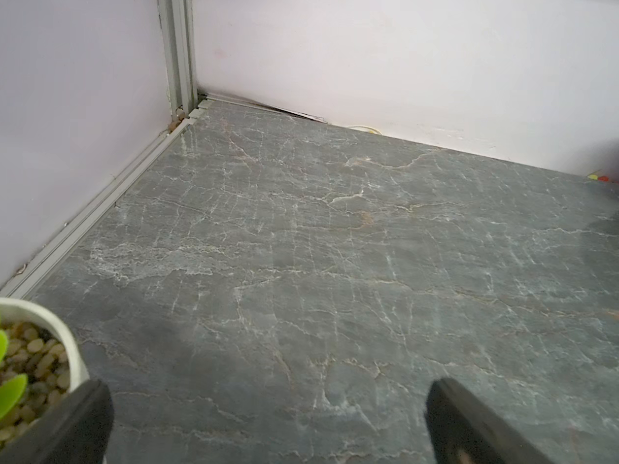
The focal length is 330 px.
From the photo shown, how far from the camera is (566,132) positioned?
424mm

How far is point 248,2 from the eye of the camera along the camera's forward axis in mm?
367

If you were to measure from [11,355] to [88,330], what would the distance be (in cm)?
10.0

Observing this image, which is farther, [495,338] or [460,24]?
[460,24]

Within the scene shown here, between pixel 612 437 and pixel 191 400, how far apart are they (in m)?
0.24

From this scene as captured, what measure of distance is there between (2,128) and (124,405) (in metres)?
0.21

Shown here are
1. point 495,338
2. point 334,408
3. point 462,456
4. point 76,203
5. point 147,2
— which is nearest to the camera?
point 462,456

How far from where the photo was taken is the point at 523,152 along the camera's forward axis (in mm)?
447

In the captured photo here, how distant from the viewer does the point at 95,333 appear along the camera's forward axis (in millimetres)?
204

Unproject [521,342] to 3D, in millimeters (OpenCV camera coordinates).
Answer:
(143, 70, 259)

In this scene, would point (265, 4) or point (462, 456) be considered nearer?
point (462, 456)

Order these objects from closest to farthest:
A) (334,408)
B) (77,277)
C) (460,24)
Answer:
(334,408)
(77,277)
(460,24)

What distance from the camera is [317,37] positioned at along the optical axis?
38.4 centimetres

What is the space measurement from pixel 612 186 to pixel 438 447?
45.5cm

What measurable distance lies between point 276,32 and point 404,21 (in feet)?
0.47

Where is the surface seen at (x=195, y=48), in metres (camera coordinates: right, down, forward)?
(-0.151, -0.227, 0.404)

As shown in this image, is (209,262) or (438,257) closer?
(209,262)

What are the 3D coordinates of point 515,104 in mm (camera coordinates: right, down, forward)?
(231, -139, 411)

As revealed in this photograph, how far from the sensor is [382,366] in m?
0.23

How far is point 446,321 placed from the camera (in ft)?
0.85

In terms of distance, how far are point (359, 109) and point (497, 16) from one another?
16.0 centimetres

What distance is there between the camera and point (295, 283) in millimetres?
259

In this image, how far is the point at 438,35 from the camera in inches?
14.65
